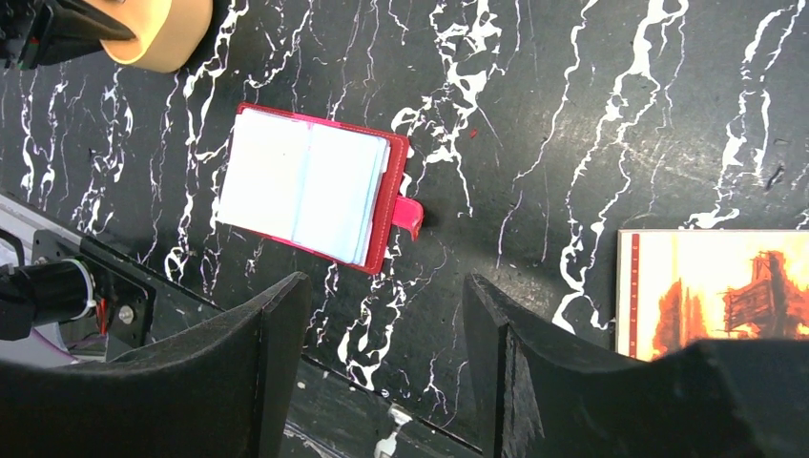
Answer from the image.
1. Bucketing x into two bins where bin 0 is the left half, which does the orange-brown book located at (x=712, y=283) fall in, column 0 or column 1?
column 1
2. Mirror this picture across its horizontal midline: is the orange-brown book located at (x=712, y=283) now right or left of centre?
right
